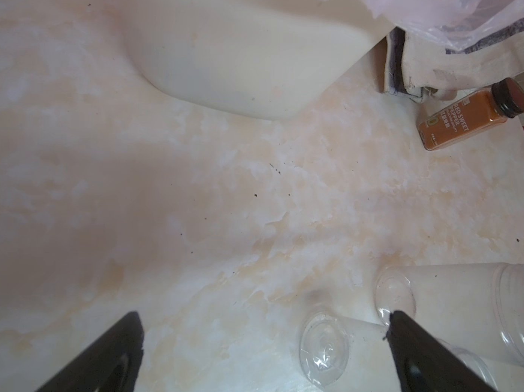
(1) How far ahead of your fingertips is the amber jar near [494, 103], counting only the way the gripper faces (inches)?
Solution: 9.1
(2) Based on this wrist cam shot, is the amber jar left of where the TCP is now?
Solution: No.
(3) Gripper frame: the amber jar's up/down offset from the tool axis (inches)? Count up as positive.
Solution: +1.2
